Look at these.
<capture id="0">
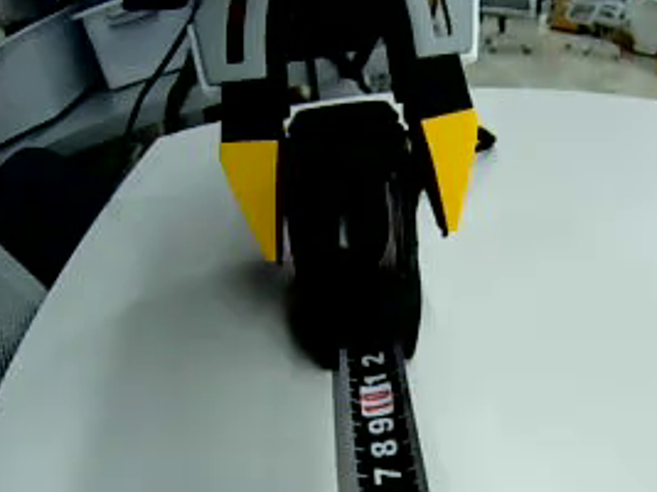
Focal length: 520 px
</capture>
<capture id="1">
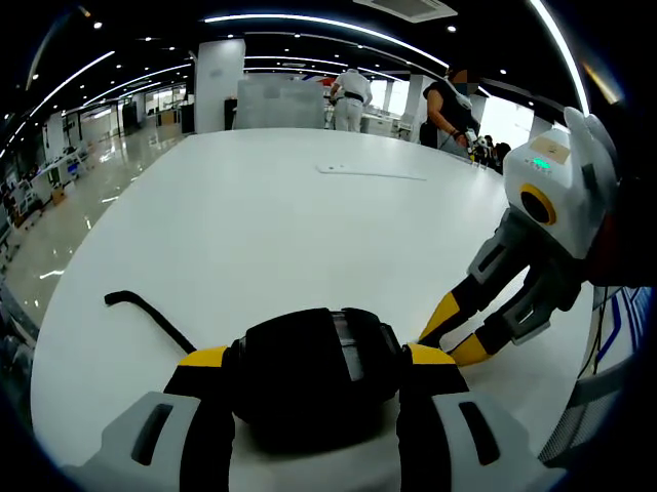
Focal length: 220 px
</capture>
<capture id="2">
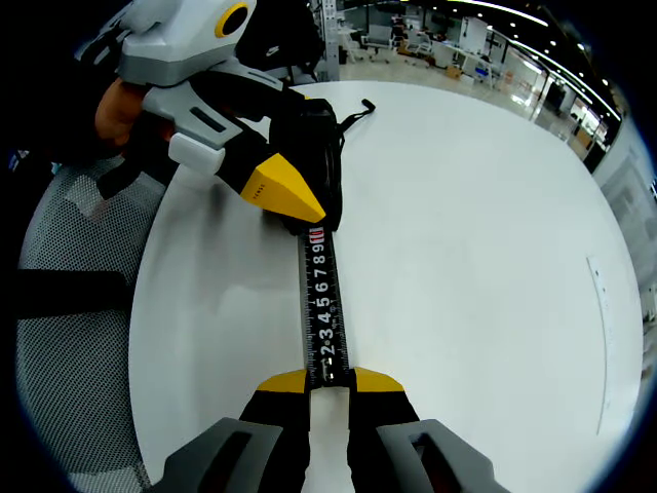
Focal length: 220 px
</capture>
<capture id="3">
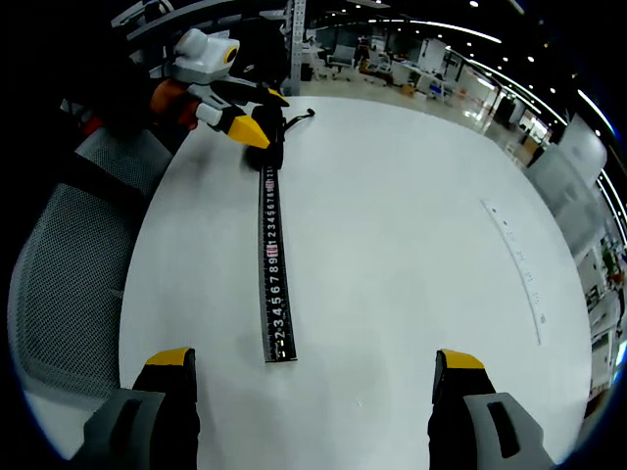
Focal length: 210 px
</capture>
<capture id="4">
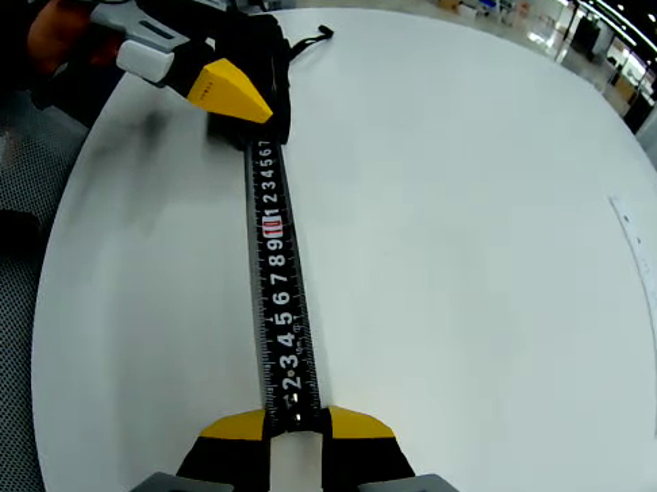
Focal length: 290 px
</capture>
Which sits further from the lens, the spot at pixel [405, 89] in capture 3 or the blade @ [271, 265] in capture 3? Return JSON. {"estimate": "spot at pixel [405, 89] in capture 3"}
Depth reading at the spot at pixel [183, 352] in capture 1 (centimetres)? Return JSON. {"estimate_cm": 13.2}
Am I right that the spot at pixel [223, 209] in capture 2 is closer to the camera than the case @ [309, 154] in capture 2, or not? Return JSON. {"estimate": false}
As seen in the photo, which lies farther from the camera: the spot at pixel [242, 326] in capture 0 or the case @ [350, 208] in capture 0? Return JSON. {"estimate": "spot at pixel [242, 326] in capture 0"}
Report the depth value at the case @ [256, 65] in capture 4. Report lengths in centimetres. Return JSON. {"estimate_cm": 15.7}
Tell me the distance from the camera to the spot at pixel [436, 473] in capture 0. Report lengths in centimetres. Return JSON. {"estimate_cm": 14.8}
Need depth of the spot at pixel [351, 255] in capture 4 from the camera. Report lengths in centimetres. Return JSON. {"estimate_cm": 15.8}
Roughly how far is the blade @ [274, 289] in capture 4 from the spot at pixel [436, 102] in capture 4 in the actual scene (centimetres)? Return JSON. {"estimate_cm": 22.3}
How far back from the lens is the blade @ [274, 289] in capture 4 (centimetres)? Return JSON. {"estimate_cm": 12.5}
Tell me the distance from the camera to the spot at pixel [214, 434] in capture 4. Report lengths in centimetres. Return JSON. {"estimate_cm": 7.2}
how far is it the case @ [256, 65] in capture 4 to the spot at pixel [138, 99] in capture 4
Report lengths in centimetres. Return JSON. {"estimate_cm": 17.8}
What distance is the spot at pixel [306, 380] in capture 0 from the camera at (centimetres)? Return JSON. {"estimate_cm": 19.3}
